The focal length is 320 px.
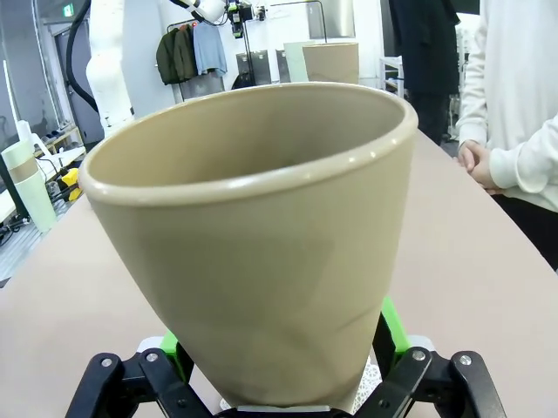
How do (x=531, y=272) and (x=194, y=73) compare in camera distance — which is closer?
(x=531, y=272)

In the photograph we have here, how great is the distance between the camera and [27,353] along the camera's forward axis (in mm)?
196

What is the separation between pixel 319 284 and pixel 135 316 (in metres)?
0.222

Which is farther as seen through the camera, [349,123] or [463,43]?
[463,43]

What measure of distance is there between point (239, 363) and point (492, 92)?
673 millimetres

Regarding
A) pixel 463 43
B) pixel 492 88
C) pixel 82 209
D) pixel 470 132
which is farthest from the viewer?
pixel 463 43

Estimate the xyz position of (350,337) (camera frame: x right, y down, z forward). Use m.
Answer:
(0.019, 0.032, 0.080)

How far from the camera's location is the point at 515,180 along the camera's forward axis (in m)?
0.423

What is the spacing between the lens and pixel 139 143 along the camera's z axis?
0.086 meters

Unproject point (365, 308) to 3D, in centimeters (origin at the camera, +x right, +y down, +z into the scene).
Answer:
(2.2, 2.3, 7.6)

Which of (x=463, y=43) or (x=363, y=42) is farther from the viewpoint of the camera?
(x=363, y=42)

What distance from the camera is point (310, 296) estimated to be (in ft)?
0.206

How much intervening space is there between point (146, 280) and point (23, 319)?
299 millimetres

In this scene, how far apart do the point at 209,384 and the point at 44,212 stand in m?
0.772

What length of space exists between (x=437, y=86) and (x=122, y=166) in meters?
2.315

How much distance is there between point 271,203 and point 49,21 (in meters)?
4.917

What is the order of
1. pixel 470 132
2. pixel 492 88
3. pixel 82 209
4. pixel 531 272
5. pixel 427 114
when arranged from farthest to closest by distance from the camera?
1. pixel 427 114
2. pixel 470 132
3. pixel 492 88
4. pixel 82 209
5. pixel 531 272

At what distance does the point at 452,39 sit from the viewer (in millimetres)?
1681

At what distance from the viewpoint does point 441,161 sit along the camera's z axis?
0.390 meters

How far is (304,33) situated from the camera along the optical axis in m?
3.610

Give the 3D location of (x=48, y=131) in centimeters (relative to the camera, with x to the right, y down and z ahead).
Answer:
(-303.2, -114.7, 322.5)

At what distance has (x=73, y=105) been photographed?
4158 mm

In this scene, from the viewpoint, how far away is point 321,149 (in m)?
0.106
